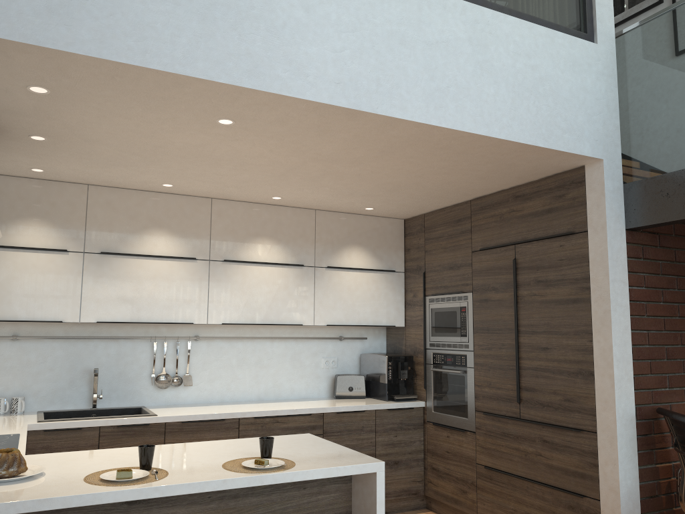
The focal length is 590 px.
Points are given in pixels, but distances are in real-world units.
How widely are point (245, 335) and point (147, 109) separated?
248 centimetres

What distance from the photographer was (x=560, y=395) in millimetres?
3580

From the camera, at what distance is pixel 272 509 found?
8.31 feet

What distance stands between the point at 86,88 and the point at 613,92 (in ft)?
9.46

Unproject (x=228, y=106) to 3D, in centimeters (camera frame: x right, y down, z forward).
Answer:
(-51, -67, 265)

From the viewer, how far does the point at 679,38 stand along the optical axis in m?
3.26

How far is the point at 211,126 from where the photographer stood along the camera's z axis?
2.92m

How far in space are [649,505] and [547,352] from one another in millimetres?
979

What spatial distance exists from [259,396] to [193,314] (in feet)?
3.13

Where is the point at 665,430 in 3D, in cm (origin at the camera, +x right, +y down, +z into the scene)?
(185, 99, 341)

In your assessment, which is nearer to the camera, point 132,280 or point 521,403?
point 521,403

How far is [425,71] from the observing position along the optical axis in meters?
2.89

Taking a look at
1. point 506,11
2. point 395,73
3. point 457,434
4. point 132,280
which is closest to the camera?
point 395,73

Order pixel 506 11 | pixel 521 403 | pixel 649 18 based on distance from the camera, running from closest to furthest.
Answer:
pixel 506 11 < pixel 649 18 < pixel 521 403

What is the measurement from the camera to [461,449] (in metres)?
4.36

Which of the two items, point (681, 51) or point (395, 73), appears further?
point (681, 51)

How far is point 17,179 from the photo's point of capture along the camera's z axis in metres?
3.89

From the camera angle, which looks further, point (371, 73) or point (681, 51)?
point (681, 51)

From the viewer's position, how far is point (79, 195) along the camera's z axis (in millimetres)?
4048

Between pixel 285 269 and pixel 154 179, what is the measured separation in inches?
49.4

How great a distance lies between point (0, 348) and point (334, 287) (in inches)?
95.9

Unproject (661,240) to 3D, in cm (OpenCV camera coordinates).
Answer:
(193, -10, 358)

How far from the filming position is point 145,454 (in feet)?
7.67
